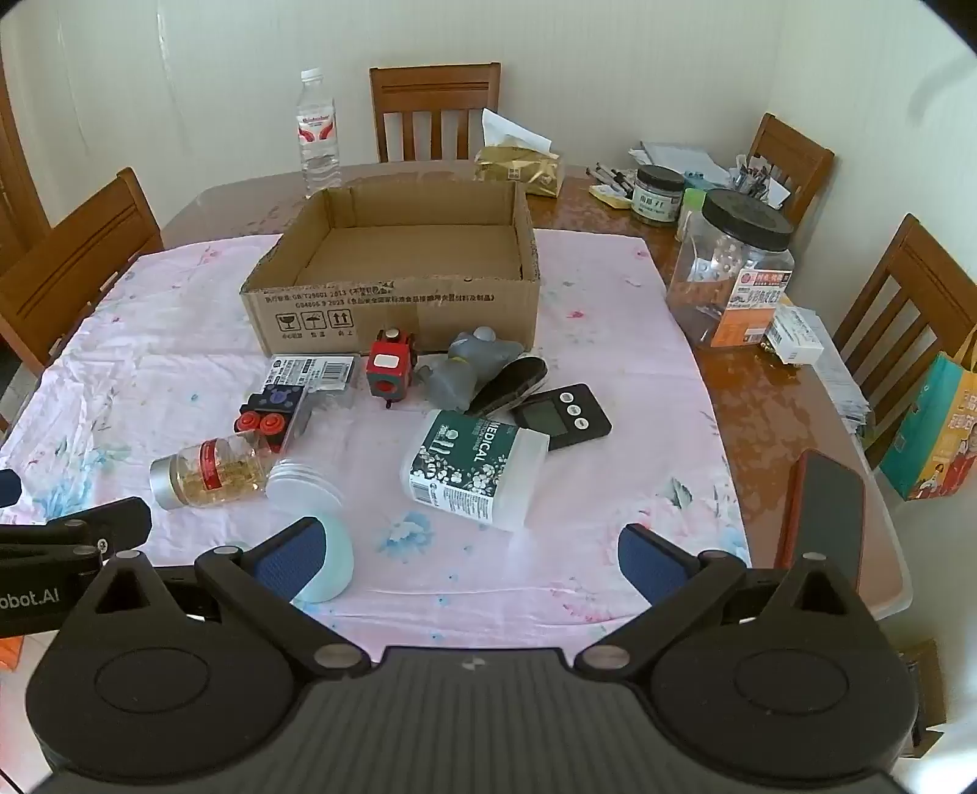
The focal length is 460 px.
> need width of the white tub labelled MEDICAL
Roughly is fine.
8 centimetres
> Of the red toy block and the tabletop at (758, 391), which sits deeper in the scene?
the tabletop
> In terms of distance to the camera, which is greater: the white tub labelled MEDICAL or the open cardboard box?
the open cardboard box
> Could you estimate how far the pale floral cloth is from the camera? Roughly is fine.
44 centimetres
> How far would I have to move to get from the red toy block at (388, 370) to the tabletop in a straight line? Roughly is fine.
34 centimetres
